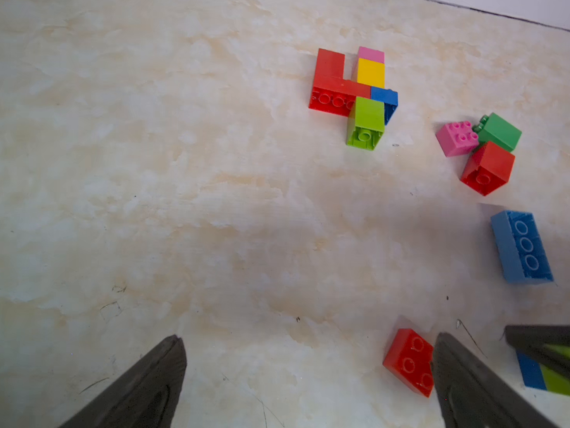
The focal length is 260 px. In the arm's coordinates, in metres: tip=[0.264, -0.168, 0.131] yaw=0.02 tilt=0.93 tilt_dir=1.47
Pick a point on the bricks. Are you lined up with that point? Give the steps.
Bricks: pixel (367, 119)
Going straight down, the gripper lands at: (281, 345)
Gap right in the image ≈ 0.079 m
Gap up in the image ≈ 0.193 m
Image right, in the arm's axes = (cos(yaw), sin(yaw)) = (cos(0.02), sin(0.02)) = (1.000, 0.020)
Image up, in the arm's axes = (-sin(yaw), cos(yaw)) = (-0.020, 1.000)
Move = gap right · image right + gap up · image up = 0.079 · (1.000, 0.020) + 0.193 · (-0.020, 1.000) = (0.075, 0.195) m
Target = tip + move = (0.264, -0.168) + (0.075, 0.195) = (0.339, 0.027) m
Length of the move = √(0.075² + 0.195²) = 0.209 m
Lined up (within 0.02 m)? 0.209 ≥ 0.02, so no
